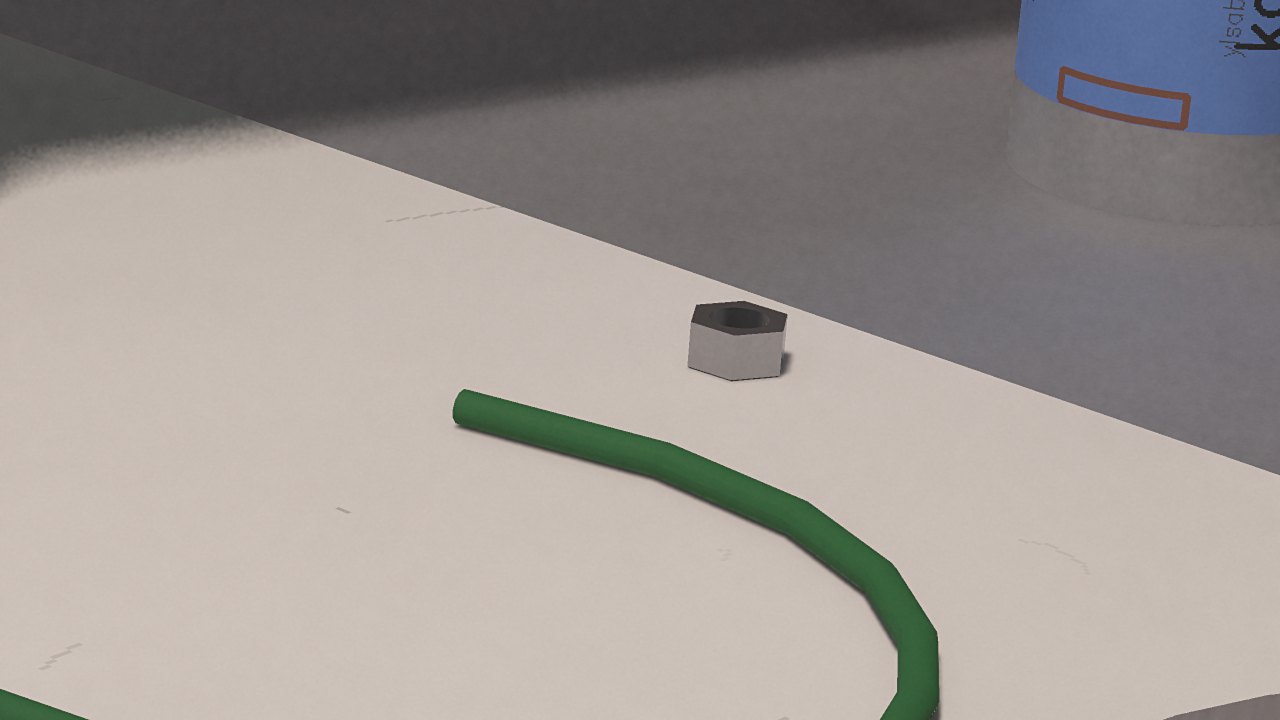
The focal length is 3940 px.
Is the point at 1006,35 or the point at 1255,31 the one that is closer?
the point at 1255,31

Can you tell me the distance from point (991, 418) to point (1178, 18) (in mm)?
106

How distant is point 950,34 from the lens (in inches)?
28.35

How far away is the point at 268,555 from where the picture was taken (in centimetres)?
47.3

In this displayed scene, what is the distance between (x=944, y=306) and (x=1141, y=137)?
0.061m

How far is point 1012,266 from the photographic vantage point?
0.597m

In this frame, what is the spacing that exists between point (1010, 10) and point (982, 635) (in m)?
0.292

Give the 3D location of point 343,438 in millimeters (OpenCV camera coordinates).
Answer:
(-38, 10, 510)

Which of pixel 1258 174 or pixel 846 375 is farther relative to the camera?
pixel 1258 174

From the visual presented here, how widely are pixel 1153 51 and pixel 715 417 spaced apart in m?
0.126

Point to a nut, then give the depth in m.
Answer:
(737, 340), 0.538 m

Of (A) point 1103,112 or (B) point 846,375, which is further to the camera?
(A) point 1103,112

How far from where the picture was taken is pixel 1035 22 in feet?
2.074

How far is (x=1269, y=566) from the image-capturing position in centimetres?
49.2

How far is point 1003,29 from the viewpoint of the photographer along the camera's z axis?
0.726m

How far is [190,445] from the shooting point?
0.505m

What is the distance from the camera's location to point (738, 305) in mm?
549

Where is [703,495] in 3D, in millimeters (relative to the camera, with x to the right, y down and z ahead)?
(8, 17, 498)
